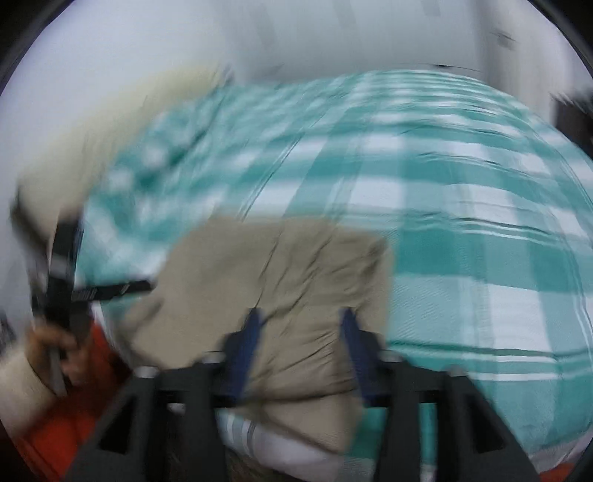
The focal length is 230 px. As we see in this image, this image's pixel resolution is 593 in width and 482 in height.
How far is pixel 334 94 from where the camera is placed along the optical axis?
0.76m

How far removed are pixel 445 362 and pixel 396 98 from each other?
780mm

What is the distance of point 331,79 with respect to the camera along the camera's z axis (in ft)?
3.51

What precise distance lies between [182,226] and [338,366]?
0.38 m

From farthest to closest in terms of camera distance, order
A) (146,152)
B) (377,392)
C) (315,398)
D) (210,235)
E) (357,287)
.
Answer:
(146,152) > (210,235) > (357,287) > (315,398) > (377,392)

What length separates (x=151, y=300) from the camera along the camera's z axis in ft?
0.83

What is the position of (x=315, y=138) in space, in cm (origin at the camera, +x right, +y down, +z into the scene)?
(3.6, -26.9, 47.8)

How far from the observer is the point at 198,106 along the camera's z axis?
0.87 m

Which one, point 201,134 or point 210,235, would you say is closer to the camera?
point 210,235

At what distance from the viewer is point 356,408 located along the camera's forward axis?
12.4 centimetres

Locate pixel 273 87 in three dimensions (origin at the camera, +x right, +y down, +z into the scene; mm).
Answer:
(-170, -1090, 1185)

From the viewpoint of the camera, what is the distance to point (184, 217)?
423 mm

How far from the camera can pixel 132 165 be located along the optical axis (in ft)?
1.87

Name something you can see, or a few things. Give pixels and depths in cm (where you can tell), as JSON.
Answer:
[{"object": "bedspread", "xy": [463, 241], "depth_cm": 20.7}, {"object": "cream pillow", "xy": [111, 122]}, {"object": "pants", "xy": [289, 282], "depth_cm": 21.5}]

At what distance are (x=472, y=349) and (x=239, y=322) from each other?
208mm

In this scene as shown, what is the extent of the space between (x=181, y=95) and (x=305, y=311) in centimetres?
153.7

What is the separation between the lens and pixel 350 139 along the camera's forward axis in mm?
431

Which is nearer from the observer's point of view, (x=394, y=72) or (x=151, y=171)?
(x=151, y=171)
